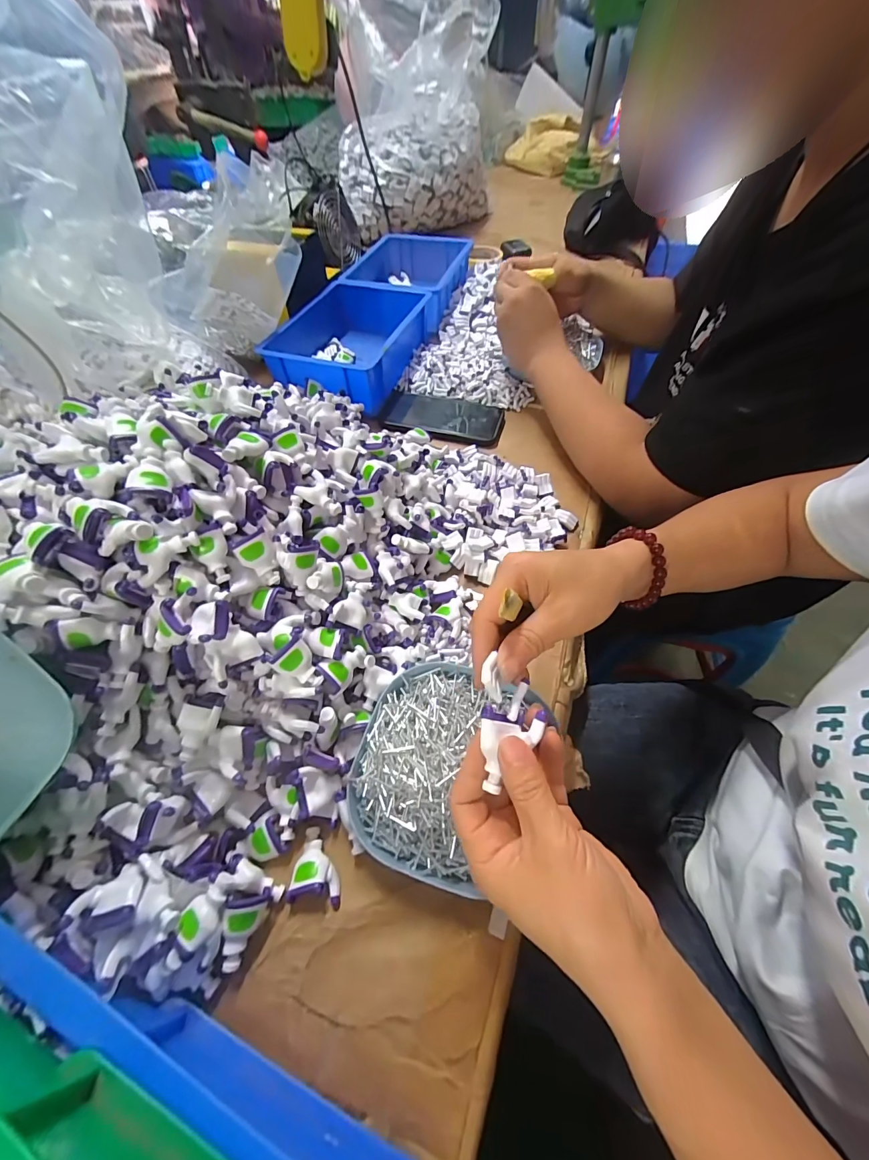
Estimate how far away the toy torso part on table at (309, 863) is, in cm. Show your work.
Opposite edges: (311, 828), (337, 909)
True size across the line of sight ≈ 5.8 cm
Size in pixels = sqrt((337 - 311)^2 + (909 - 828)^2) = 85 px
Focal length ≈ 410 px
Distance = focal length * true size / size in pixels = 410 * 5.8 / 85 = 28.0 cm
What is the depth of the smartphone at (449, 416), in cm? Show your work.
Opposite edges: (385, 405), (503, 428)
True size across the line of sight ≈ 16.3 cm
Size in pixels = sqrt((503 - 385)^2 + (428 - 405)^2) = 120 px
Distance = focal length * true size / size in pixels = 410 * 16.3 / 120 = 55.7 cm
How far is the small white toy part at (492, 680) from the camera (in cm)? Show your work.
Opposite edges: (491, 652), (497, 704)
True size across the line of sight ≈ 2.9 cm
Size in pixels = sqrt((497 - 491)^2 + (704 - 652)^2) = 52 px
Distance = focal length * true size / size in pixels = 410 * 2.9 / 52 = 22.9 cm
